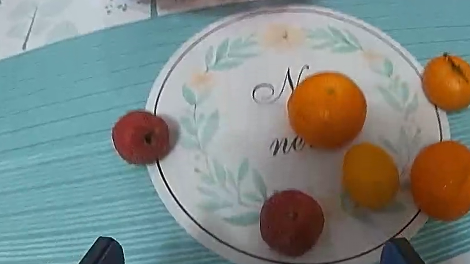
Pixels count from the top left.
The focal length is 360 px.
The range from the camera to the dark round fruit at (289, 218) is 17cm.
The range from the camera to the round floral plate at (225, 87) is 24cm.
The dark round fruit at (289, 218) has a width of 3cm.
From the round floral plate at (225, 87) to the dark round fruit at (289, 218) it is 11cm.
